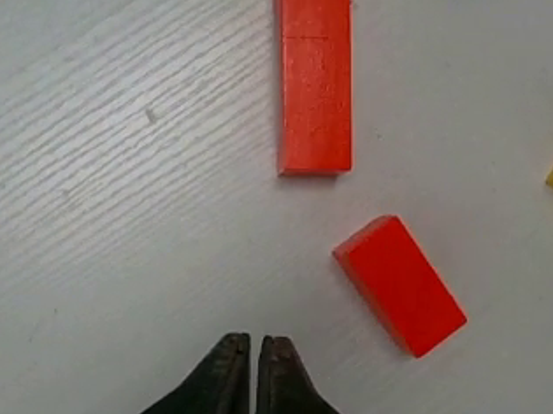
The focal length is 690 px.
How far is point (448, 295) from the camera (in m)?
0.260
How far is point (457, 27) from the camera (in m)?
0.277
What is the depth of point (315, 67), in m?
0.247
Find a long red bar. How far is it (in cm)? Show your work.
Position in the image: (313, 65)
Endpoints: (280, 67), (352, 67)
Size in pixels = 352 - 280 = 72 px
Real size ≈ 2.6 cm
Depth = focal length · real size / size in pixels = 690 · 2.6 / 72 = 24.9 cm
